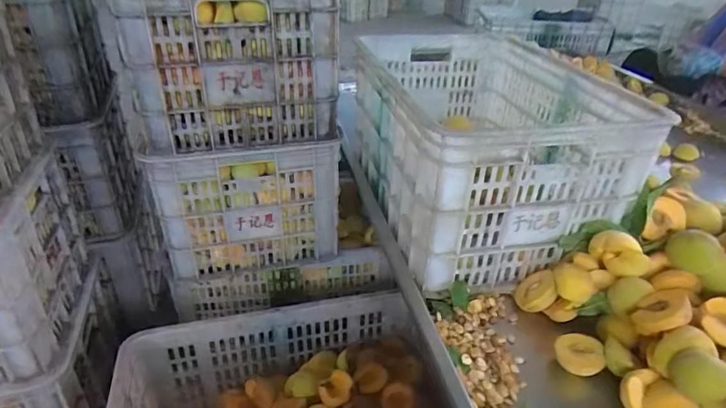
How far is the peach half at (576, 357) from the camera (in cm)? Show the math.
Edges: (555, 354), (604, 354)
True span ≈ 6.4 cm
Span in the image = 604 - 555 = 49 px
Focal length ≈ 470 px
Depth = focal length · true span / span in the image = 470 · 6.4 / 49 = 61.4 cm
